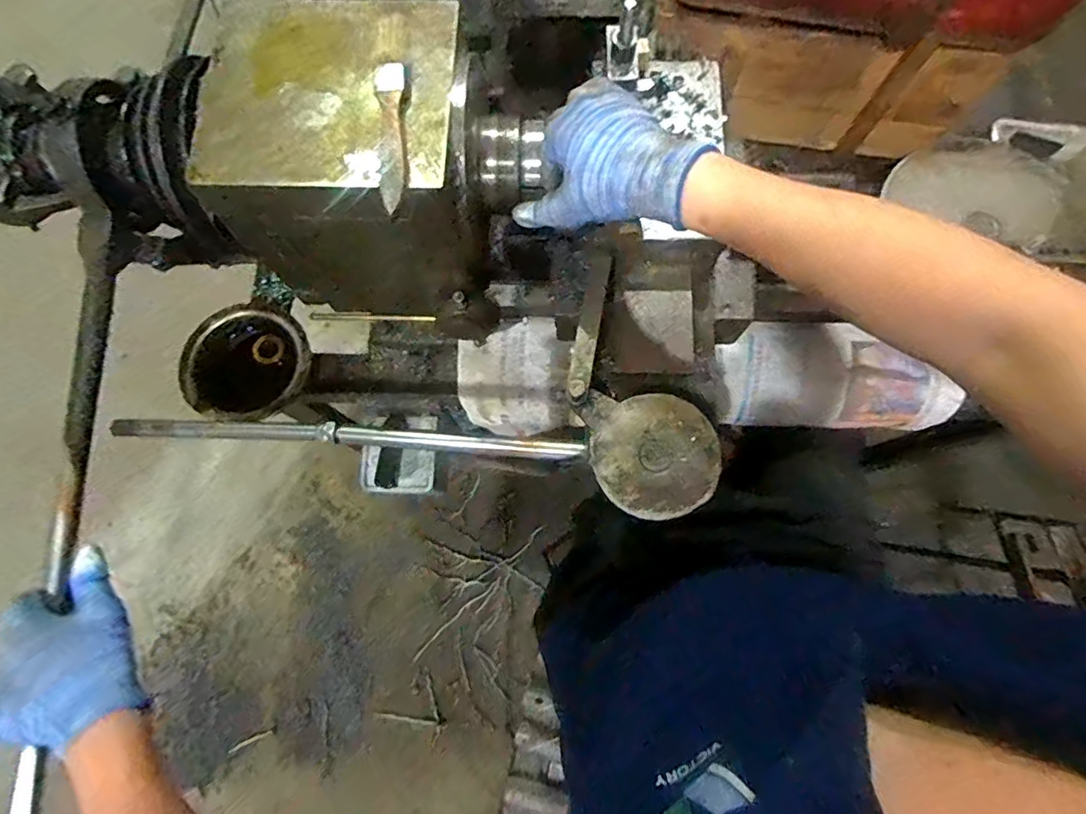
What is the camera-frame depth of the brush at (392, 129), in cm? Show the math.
Edge pixels: (390, 62), (389, 215)
True size across the view ~ 9.9 cm
Size in the image = sqrt((390 - 389)**2 + (215 - 62)**2) = 153 px
Focal length ~ 560 px
Depth = focal length * true size / size in the image = 560 * 9.9 / 153 = 36.2 cm
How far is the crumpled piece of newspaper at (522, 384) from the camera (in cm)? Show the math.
Edge pixels: (524, 319), (524, 437)
True size across the view ~ 13.8 cm
Size in the image = 437 - 319 = 118 px
Depth = focal length * true size / size in the image = 560 * 13.8 / 118 = 65.5 cm
